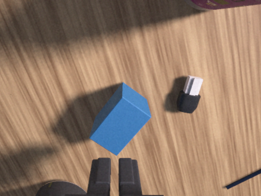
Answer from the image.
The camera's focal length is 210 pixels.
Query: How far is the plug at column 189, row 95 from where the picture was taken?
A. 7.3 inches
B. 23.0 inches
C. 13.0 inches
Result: A.
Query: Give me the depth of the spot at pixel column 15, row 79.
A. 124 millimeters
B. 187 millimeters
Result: B.
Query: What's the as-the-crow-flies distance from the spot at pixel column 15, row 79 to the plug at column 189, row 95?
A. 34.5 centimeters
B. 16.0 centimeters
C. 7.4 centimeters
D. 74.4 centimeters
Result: B.
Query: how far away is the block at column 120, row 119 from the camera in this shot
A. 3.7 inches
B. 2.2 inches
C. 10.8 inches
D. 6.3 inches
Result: D.
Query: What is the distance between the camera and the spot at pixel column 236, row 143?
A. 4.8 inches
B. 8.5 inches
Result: B.
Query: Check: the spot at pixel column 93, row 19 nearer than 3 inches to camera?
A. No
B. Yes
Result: A.
